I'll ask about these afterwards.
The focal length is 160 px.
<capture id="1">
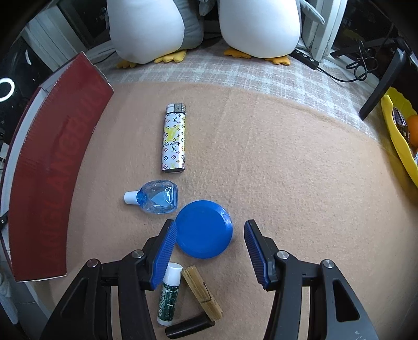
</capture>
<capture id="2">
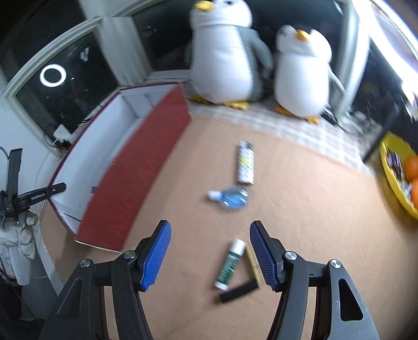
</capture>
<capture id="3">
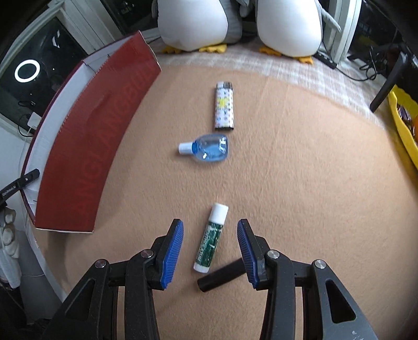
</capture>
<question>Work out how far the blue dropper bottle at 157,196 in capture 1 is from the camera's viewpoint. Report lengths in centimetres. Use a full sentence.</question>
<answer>The blue dropper bottle at 157,196 in capture 1 sits 14.1 centimeters from the camera.</answer>
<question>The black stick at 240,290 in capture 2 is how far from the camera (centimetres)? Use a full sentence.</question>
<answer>The distance from the camera to the black stick at 240,290 in capture 2 is 16.8 centimeters.</answer>
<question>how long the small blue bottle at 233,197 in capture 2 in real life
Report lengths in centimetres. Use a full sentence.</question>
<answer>From one end to the other, the small blue bottle at 233,197 in capture 2 is roughly 6.0 centimeters.</answer>
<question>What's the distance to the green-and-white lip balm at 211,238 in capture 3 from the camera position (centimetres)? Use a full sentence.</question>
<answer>In camera coordinates, the green-and-white lip balm at 211,238 in capture 3 has a depth of 14.6 centimeters.</answer>
